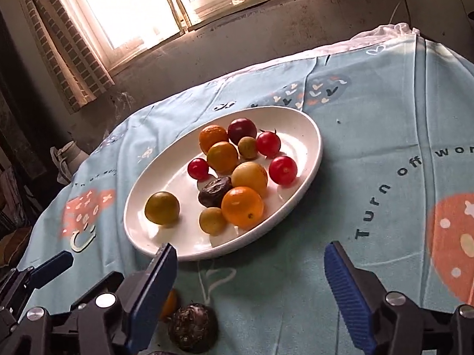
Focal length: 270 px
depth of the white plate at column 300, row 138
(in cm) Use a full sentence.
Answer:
Relative to the camera, the white plate at column 300, row 138 sits at a depth of 31.7 centimetres.
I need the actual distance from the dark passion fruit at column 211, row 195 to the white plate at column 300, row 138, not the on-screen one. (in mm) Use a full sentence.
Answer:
The actual distance between the dark passion fruit at column 211, row 195 and the white plate at column 300, row 138 is close to 127 millimetres.
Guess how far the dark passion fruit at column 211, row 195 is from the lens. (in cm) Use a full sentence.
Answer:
The range from the camera to the dark passion fruit at column 211, row 195 is 27.8 centimetres.
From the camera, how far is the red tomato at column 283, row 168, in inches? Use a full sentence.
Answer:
In camera coordinates, the red tomato at column 283, row 168 has a depth of 10.3 inches.
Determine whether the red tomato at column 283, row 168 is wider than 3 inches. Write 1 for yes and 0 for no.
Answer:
0
